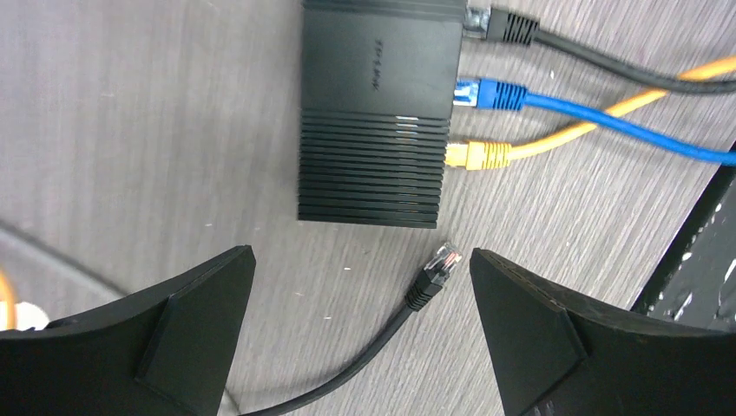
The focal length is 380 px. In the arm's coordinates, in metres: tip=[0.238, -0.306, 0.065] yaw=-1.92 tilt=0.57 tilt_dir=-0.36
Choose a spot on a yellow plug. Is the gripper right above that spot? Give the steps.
Yellow plug: pixel (474, 155)
Going straight down, the gripper lands at: (360, 231)
Error right in the image ≈ 0.053 m
Error up in the image ≈ 0.033 m
Image right, in the arm's axes = (cos(yaw), sin(yaw)) = (cos(-1.92), sin(-1.92)) = (-0.342, -0.940)
Image up, in the arm's axes = (-sin(yaw), cos(yaw)) = (0.940, -0.342)
Move = error right · image right + error up · image up = 0.053 · (-0.342, -0.940) + 0.033 · (0.940, -0.342) = (0.013, -0.061) m
Target = tip + move = (0.238, -0.306) + (0.013, -0.061) = (0.251, -0.367) m
Length of the move = √(0.013² + (-0.061)²) = 0.062 m
Lined up (within 0.02 m)? 0.062 ≥ 0.02, so no
